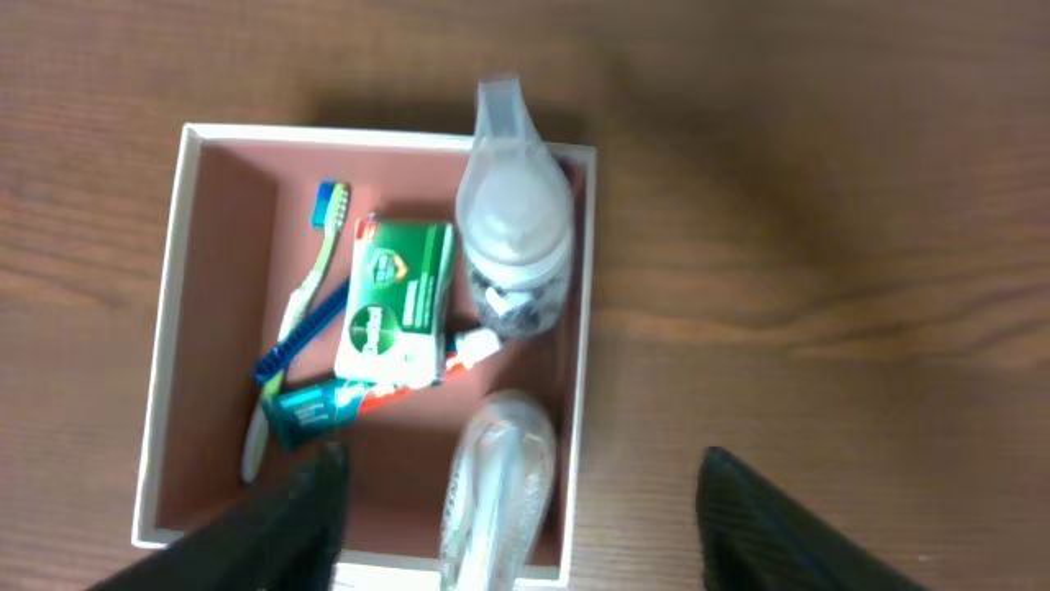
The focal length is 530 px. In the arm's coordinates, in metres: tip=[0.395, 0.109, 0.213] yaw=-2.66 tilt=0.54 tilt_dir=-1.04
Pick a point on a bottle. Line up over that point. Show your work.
Bottle: at (515, 196)
Going straight down, the gripper lands at: (527, 430)
Error right in the picture: about -0.004 m
Error up in the picture: about 0.071 m
Picture right, in the arm's axes = (cos(yaw), sin(yaw)) = (cos(-2.66), sin(-2.66)) = (-0.886, -0.463)
Picture up, in the arm's axes = (-sin(yaw), cos(yaw)) = (0.463, -0.886)
Move = error right * picture right + error up * picture up = -0.004 * (-0.886, -0.463) + 0.071 * (0.463, -0.886) = (0.036, -0.061) m
Target = tip + move = (0.395, 0.109) + (0.036, -0.061) = (0.431, 0.048) m
Length of the move = sqrt(0.036^2 + (-0.061)^2) = 0.071 m
Already lined up (within 0.02 m)? 0.071 >= 0.02, so no
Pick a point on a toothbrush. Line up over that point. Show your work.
Toothbrush: at (333, 191)
Going straight down, the gripper lands at: (527, 430)
Error right in the picture: about -0.120 m
Error up in the picture: about 0.119 m
Picture right, in the arm's axes = (cos(yaw), sin(yaw)) = (cos(-2.66), sin(-2.66)) = (-0.886, -0.463)
Picture up, in the arm's axes = (-sin(yaw), cos(yaw)) = (0.463, -0.886)
Move = error right * picture right + error up * picture up = -0.120 * (-0.886, -0.463) + 0.119 * (0.463, -0.886) = (0.161, -0.050) m
Target = tip + move = (0.395, 0.109) + (0.161, -0.050) = (0.556, 0.059) m
Length of the move = sqrt(0.161^2 + (-0.050)^2) = 0.169 m
Already lined up (within 0.02 m)? 0.169 >= 0.02, so no
